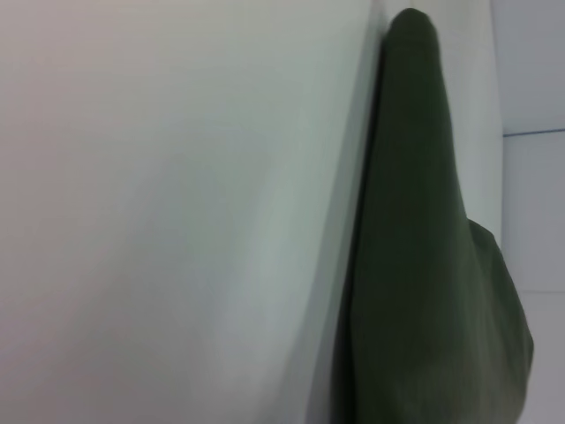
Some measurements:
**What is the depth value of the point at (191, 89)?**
5 inches.

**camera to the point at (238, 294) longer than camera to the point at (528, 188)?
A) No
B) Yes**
A)

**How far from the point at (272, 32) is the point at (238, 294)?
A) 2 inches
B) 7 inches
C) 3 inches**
C)

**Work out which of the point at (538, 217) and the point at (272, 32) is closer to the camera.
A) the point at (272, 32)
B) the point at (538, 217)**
A)

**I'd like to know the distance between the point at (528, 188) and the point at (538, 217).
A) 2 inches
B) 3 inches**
B)

